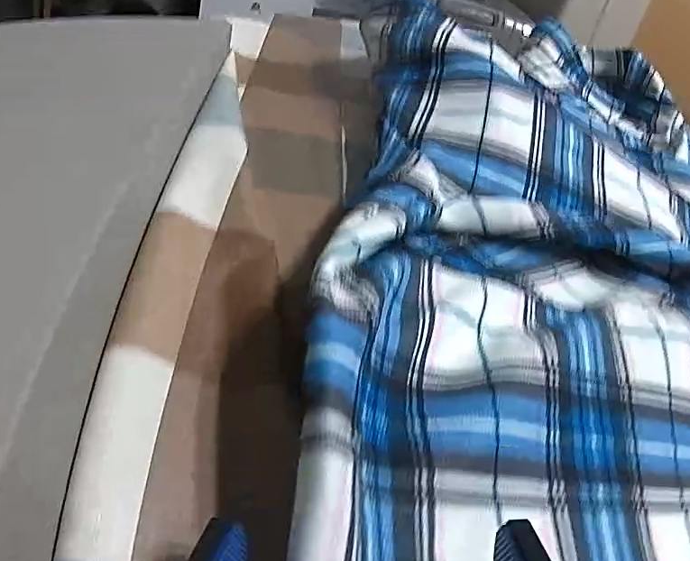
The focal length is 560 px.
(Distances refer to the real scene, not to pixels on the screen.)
The distance of pixel [263, 385] from pixel [622, 313] is about 14 cm.
Relative to the camera, pixel [672, 44] sits at a depth of 178 cm.
The camera is separated from pixel [389, 308] by 17 cm.
The range from the camera to pixel [42, 376] is 11 cm.
Pixel [244, 6] appears at a camera distance of 140 cm.
Seen from the camera, pixel [446, 126] lies at a depth of 26 cm.
The depth of pixel [263, 385] is 15 cm.
